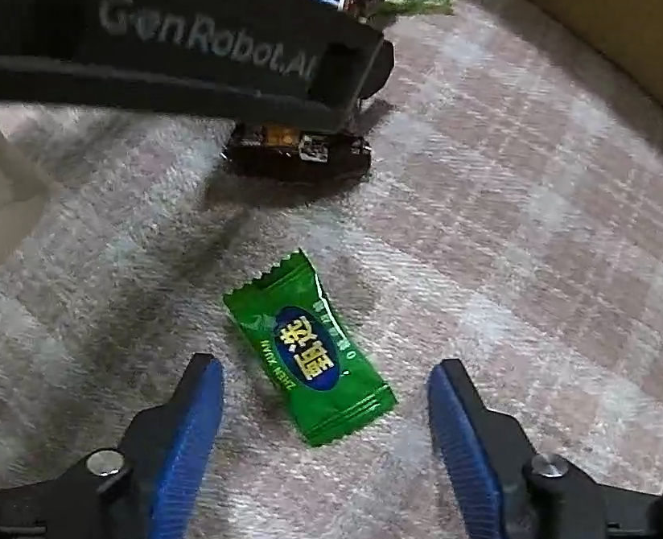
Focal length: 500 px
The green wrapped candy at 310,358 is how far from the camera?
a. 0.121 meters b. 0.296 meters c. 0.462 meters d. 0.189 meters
a

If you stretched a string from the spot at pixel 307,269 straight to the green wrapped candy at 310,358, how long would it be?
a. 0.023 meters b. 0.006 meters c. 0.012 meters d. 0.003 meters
a

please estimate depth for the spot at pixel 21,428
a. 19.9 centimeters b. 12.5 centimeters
b

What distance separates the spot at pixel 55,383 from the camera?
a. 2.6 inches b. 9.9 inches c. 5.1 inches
c

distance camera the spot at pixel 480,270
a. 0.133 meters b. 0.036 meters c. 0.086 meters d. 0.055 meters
a

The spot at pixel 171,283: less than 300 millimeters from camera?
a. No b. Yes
b

